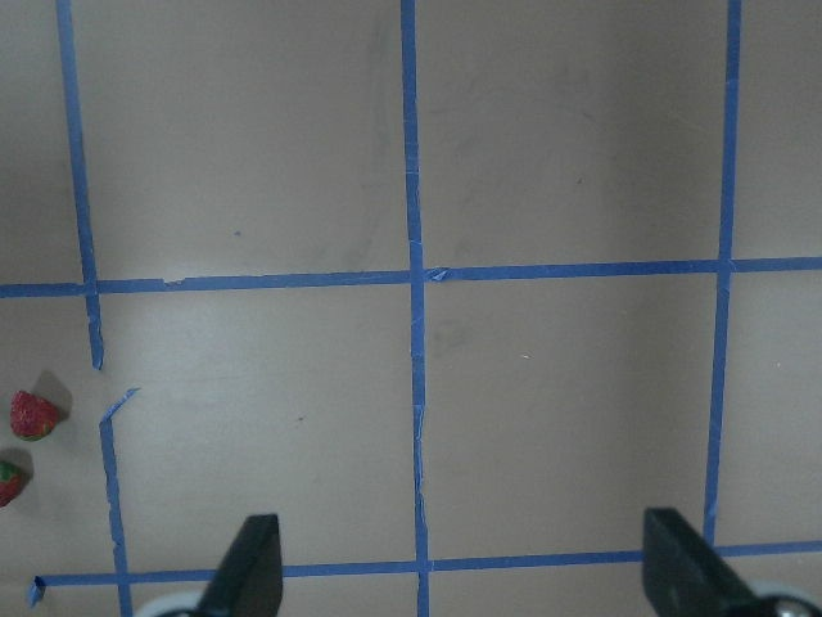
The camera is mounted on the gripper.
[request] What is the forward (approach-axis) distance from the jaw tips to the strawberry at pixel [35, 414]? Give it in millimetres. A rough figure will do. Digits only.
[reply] 264
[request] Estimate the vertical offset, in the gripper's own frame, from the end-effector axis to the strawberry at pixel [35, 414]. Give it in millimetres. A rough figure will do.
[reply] down by 45
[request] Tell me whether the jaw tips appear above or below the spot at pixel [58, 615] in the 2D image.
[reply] above
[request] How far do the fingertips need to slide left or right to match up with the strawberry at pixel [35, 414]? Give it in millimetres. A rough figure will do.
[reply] left by 288
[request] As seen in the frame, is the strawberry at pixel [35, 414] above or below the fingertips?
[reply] above
